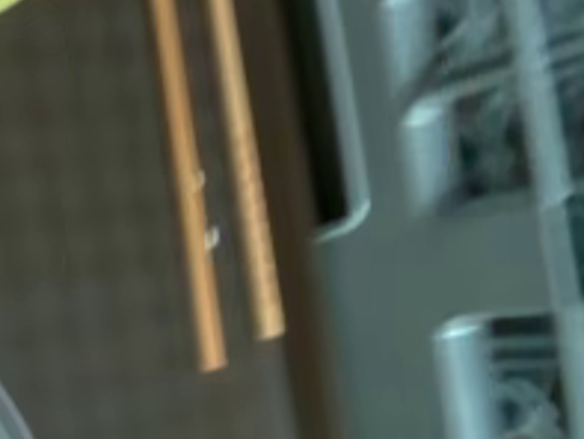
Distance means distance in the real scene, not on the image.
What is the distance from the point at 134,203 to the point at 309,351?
85 millimetres

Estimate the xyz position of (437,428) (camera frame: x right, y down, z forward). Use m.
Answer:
(0.046, 0.070, 0.332)

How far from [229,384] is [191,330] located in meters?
0.024

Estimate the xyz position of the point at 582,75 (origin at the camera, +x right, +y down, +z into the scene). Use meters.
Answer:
(0.127, -0.063, 0.485)

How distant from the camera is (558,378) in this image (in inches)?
12.01

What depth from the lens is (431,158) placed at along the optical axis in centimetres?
32.6

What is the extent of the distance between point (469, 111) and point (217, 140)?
0.082 metres

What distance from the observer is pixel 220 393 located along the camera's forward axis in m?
0.330

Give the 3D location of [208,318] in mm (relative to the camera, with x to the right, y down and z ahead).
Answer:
(-29, 34, 331)

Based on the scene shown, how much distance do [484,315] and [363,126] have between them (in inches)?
2.93

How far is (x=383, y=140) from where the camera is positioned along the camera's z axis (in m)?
0.337

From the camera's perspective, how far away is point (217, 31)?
34.7 centimetres

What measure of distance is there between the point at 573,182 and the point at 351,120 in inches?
6.56

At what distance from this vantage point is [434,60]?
1.059 ft

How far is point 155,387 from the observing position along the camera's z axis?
0.312 meters

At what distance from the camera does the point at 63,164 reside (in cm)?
30.0

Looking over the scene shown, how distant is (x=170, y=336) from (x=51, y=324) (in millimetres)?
45

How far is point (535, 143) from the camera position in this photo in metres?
0.303
